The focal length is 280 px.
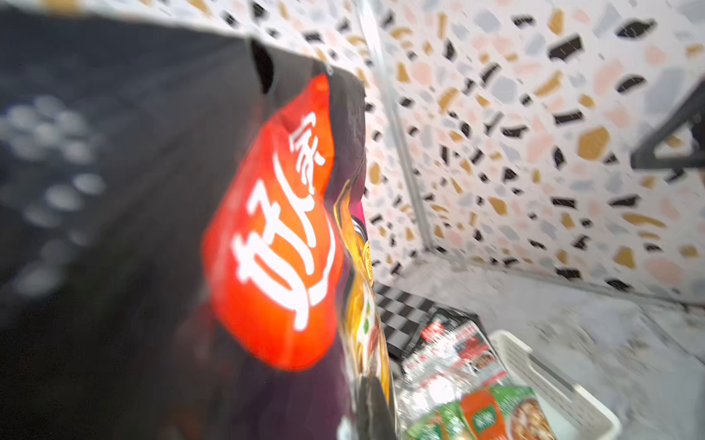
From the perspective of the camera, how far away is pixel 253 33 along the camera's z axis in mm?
665

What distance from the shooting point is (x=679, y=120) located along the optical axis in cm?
20.0

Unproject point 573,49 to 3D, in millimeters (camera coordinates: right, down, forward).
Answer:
(418, -301, 529)

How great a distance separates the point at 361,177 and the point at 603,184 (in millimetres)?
693

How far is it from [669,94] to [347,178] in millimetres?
665

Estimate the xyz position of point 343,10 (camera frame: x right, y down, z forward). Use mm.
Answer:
(-23, -538, 796)

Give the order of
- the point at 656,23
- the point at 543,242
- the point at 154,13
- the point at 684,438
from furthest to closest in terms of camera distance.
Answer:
the point at 543,242, the point at 154,13, the point at 656,23, the point at 684,438

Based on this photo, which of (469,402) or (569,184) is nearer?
(469,402)

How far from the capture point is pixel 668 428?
383 millimetres

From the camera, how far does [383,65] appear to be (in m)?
0.83

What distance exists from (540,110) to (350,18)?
0.56 m

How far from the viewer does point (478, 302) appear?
704 mm

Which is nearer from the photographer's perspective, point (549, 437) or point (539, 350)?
point (549, 437)

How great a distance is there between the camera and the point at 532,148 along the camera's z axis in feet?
2.13

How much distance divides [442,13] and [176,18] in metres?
0.57

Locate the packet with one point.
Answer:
[268,232]

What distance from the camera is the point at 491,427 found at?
391 millimetres

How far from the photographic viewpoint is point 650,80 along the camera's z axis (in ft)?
1.55
